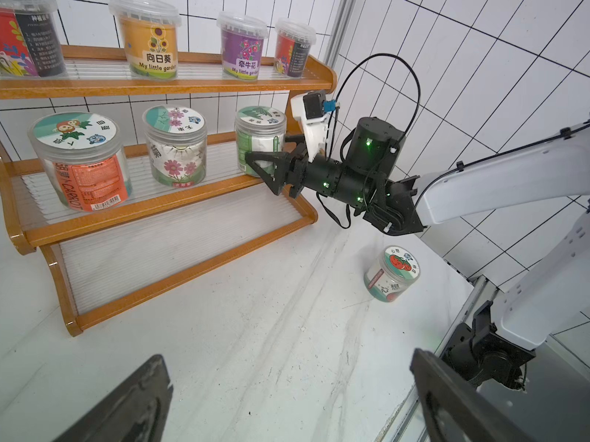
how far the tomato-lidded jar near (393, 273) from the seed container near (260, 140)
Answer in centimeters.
~34.1 cm
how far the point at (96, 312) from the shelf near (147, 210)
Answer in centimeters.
~17.2 cm
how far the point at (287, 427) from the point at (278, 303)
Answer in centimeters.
~17.4 cm
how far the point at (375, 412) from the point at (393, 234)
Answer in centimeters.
~26.9 cm
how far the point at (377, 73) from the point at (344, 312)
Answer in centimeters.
~63.8 cm
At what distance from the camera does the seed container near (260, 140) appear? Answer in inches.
~14.5 in
